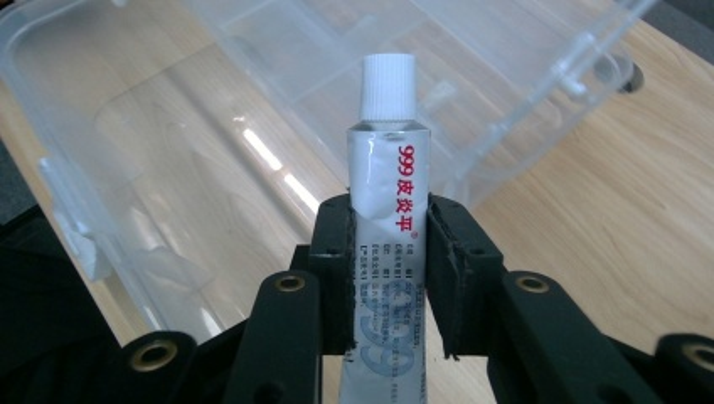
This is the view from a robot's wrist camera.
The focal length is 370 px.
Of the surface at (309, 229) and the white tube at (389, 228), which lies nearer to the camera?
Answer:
white tube at (389, 228)
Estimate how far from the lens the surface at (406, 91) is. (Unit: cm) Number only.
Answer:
9
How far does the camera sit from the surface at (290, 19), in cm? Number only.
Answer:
39
